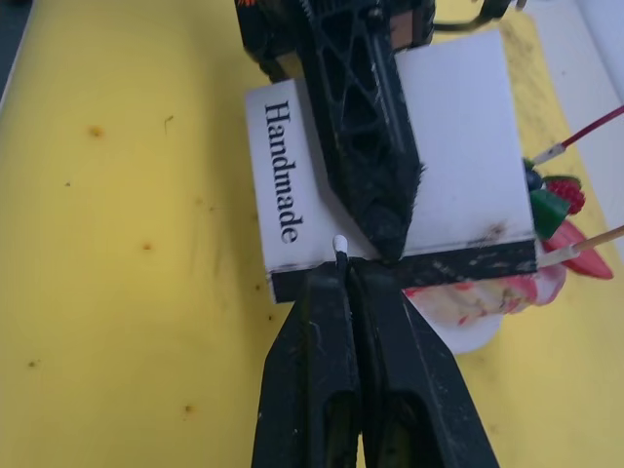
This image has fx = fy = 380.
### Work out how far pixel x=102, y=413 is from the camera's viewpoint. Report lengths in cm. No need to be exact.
13 centimetres.

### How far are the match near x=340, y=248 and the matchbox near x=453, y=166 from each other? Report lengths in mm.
42 millimetres.

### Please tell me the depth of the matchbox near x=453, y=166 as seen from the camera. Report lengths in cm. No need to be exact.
11 centimetres.

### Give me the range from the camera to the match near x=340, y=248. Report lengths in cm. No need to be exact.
11 centimetres.

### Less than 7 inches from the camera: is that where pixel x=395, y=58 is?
Yes.

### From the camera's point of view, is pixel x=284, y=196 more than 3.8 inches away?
Yes.

